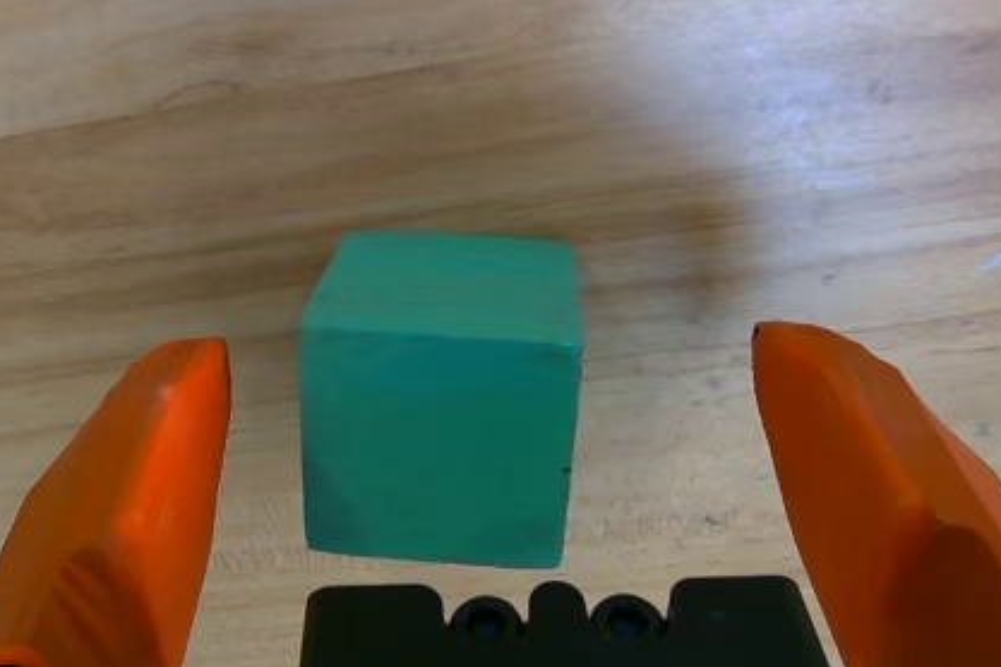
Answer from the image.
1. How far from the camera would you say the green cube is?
135 mm
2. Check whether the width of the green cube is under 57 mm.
yes
